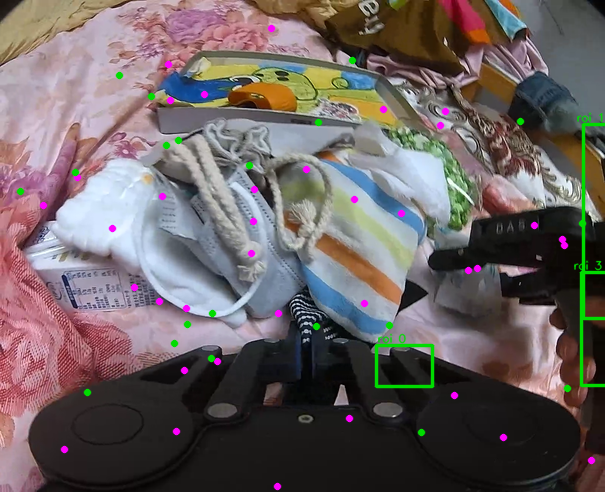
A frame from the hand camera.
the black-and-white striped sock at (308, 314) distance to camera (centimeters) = 14.7
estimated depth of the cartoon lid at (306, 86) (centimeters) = 40.4
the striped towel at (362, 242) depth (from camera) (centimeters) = 15.2
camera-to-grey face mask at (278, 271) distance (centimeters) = 14.8
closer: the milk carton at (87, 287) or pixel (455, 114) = milk carton at (87, 287)
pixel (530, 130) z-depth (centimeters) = 34.5
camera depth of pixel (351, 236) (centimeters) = 15.2
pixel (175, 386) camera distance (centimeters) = 6.6
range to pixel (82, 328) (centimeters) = 11.4
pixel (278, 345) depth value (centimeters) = 10.7
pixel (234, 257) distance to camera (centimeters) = 11.8
